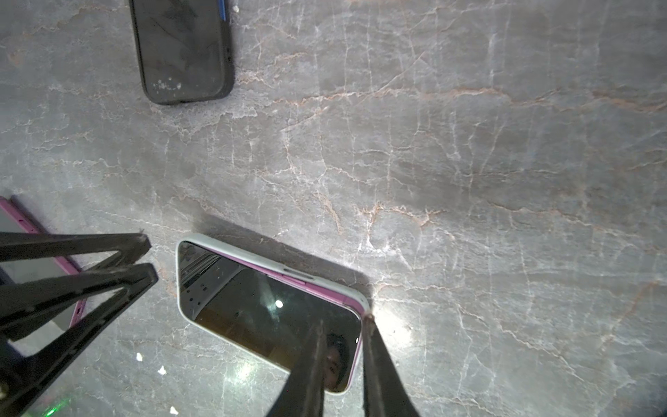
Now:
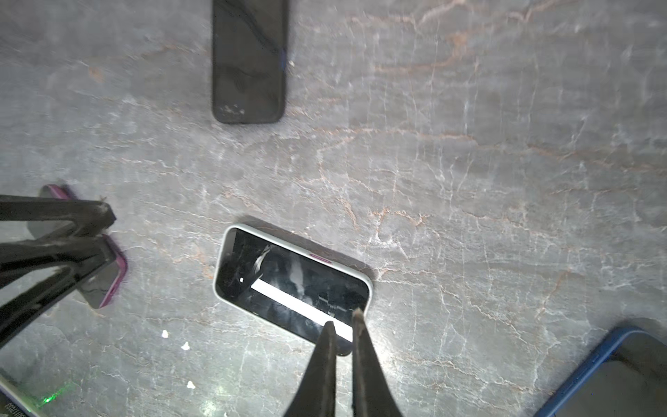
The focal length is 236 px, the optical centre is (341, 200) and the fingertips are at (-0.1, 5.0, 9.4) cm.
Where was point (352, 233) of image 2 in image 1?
[336, 238]
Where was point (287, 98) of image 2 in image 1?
[236, 60]
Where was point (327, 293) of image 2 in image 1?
[307, 321]
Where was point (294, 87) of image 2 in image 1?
[243, 42]
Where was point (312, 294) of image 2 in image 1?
[288, 322]
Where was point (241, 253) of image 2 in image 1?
[202, 269]
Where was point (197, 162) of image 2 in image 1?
[141, 157]
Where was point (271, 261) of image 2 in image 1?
[235, 282]
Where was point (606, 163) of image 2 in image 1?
out of view
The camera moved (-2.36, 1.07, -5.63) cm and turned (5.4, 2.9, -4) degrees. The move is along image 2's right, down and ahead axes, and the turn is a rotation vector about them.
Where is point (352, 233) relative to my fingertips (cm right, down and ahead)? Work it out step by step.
Match in image 1: (336, 238)
Lens distortion: small
Without the rotation = (336, 238) rotated by (-5.4, -2.9, 4) degrees = (320, 260)
Shift in x = 320 − 352 = -32 px
Pixels from centre = 320 − 341 = -21 px
Depth = (focal length × move right − pixels from centre × move ahead) ÷ shift = (236 × (-2.36) − (-21) × (-5.63)) ÷ (-32) = (-556.96 − 118.23) ÷ (-32) = -675.19 ÷ (-32) = 21.1 cm
Right of the camera ≈ 0.9 cm
Down from the camera ≈ 2.8 cm
From the fingertips = (right, down, depth) − fingertips = (0.9, 2.8, 21.1) − (-0.1, 5.0, 9.4) = (1.0, -2.2, 11.7) cm
Between the fingers? no
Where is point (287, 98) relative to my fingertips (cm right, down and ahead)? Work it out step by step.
Match in image 1: (236, 60)
Lens distortion: small
Without the rotation = (236, 60) rotated by (-5.4, -2.9, 4) degrees = (236, 79)
Shift in x = 236 − 287 = -51 px
Pixels from centre = 236 − 341 = -105 px
Depth = (focal length × move right − pixels from centre × move ahead) ÷ shift = (236 × (-2.36) − (-105) × (-5.63)) ÷ (-51) = (-556.96 − 591.15) ÷ (-51) = -1148.11 ÷ (-51) = 22.5 cm
Right of the camera ≈ -5.2 cm
Down from the camera ≈ -9.1 cm
From the fingertips = (right, down, depth) − fingertips = (-5.2, -9.1, 22.5) − (-0.1, 5.0, 9.4) = (-5.1, -14.1, 13.1) cm
Between the fingers? no
